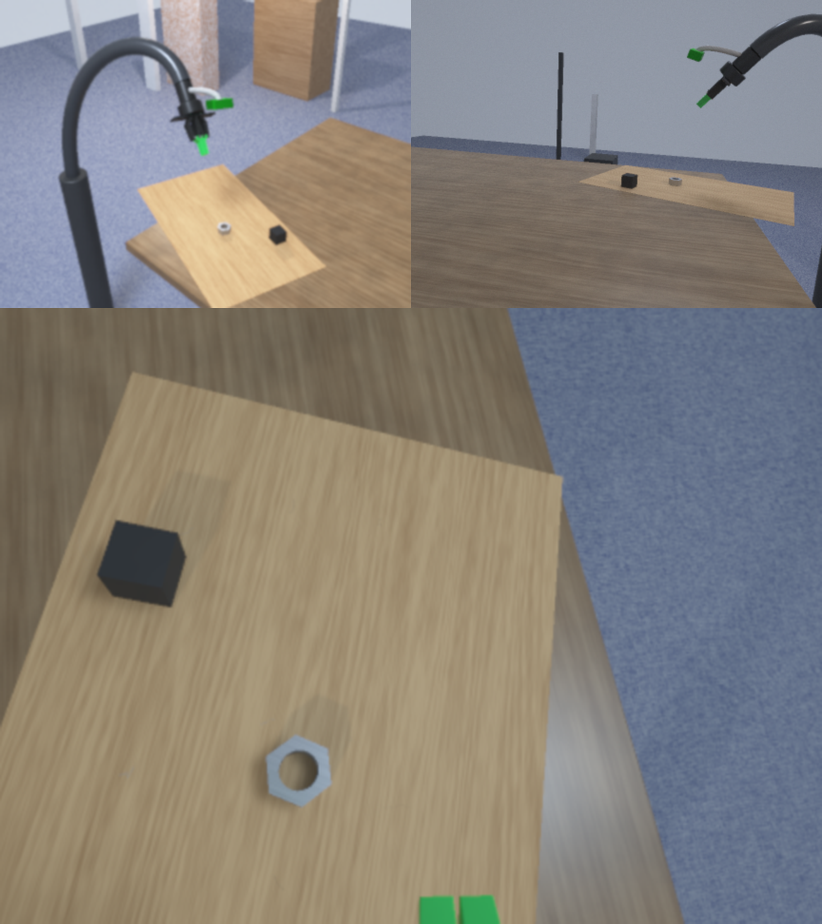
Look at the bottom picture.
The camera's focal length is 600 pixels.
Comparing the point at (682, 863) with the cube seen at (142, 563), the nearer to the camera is the cube seen at (142, 563).
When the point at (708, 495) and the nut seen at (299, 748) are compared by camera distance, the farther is the point at (708, 495).
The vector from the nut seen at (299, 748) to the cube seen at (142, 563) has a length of 5in.
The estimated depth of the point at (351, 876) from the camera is 12in.
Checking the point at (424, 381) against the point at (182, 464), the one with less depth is the point at (182, 464).
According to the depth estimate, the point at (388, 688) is 14in from the camera.
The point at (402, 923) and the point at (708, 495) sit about 51in from each other.
